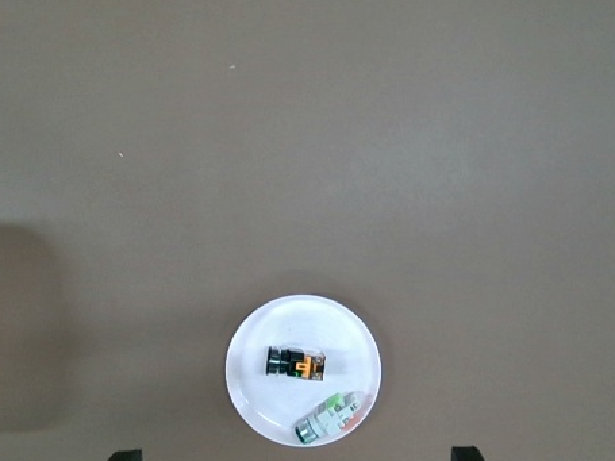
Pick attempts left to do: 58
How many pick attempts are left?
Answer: There are 58 pick attempts left.
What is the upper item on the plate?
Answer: A small black and orange bottle-like object
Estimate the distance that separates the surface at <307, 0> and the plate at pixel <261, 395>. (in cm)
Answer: about 46.7 cm
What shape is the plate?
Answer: The plate is round.
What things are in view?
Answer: A white plate holding two small bottle-like items sits on a plain brownish-grey surface, with dark gripper tips at the bottom edge.
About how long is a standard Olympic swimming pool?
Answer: 50 metres
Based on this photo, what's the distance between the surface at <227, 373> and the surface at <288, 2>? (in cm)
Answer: about 43.9 cm
